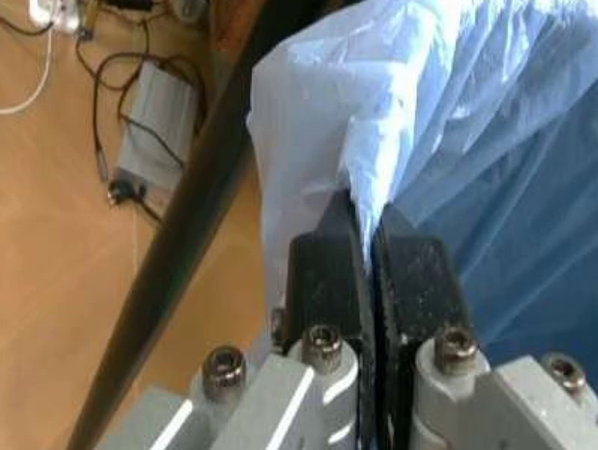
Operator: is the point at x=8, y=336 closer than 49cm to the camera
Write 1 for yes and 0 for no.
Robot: 0
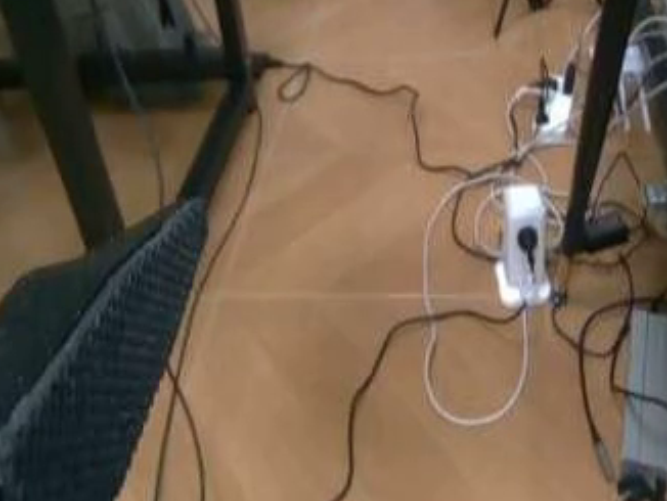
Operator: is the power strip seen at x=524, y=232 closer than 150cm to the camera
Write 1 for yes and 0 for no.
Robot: 1
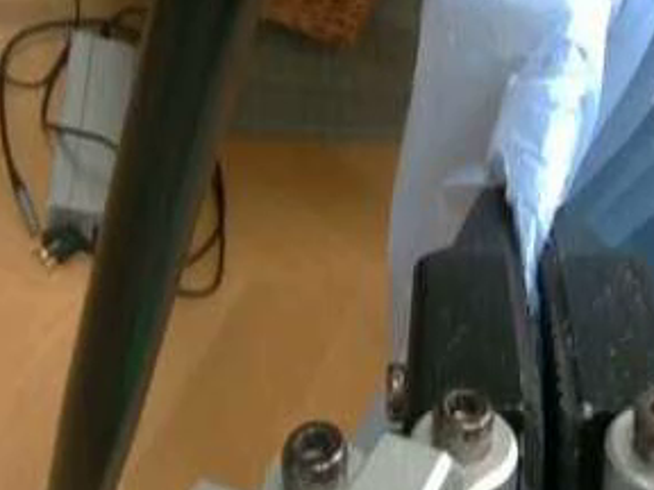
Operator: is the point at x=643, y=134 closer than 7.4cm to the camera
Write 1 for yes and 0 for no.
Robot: 0
